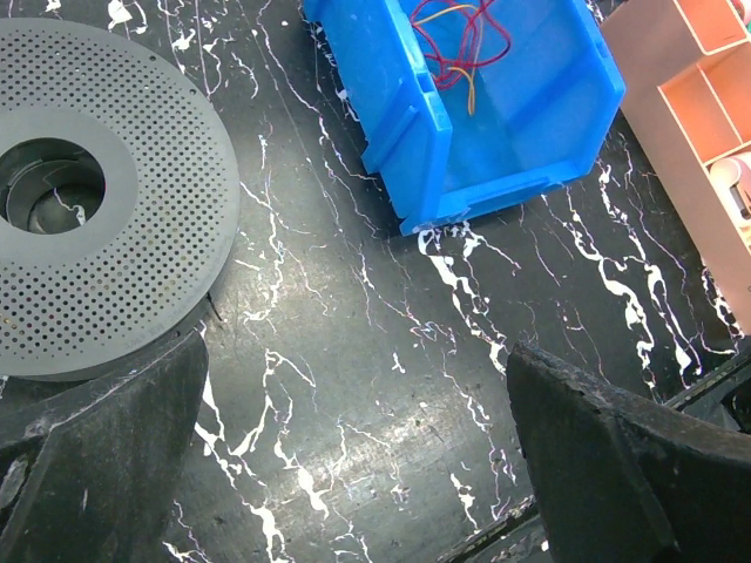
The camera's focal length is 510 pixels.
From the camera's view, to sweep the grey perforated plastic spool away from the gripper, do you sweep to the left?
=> Yes
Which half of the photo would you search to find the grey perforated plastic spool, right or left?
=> Left
